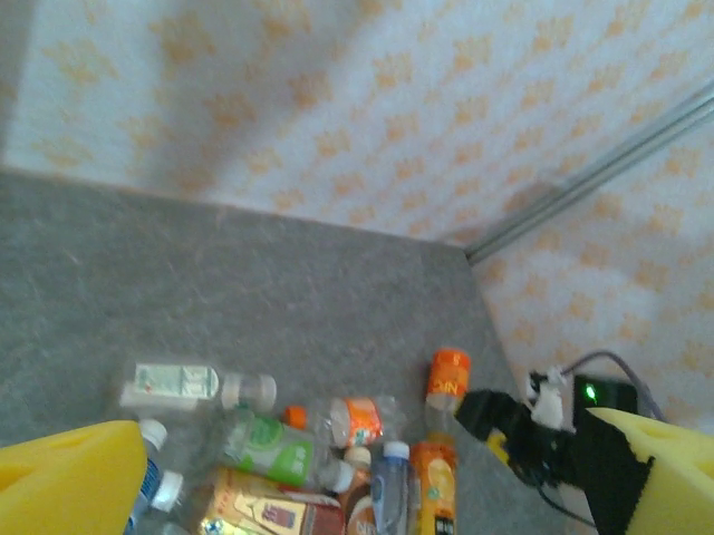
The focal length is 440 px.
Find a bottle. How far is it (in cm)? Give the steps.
Pixel: (343, 422)
Edge pixels: (343, 397), (346, 445)
Span in pixels = sqrt((346 - 343)^2 + (445 - 397)^2) = 48 px
Actual span ≈ 5.4 cm
Depth = focal length * actual span / span in pixels = 440 * 5.4 / 48 = 49.5 cm
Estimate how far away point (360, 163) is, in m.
0.626
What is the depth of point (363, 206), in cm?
72.5
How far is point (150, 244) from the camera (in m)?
0.529
